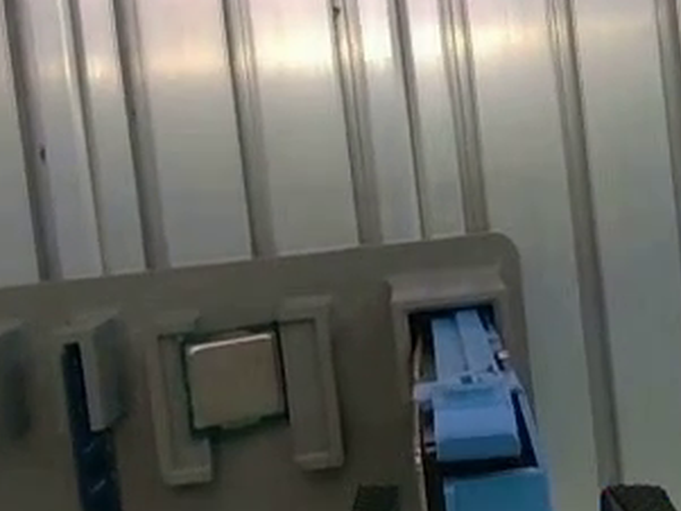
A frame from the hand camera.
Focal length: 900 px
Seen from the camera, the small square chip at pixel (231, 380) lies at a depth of 32.9 cm.
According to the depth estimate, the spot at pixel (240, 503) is 34.3 cm from the camera.
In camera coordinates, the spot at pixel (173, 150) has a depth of 33.9 cm.
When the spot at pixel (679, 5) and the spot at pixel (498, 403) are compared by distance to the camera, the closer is the spot at pixel (498, 403).
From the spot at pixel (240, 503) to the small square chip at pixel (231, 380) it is 4.8 cm.
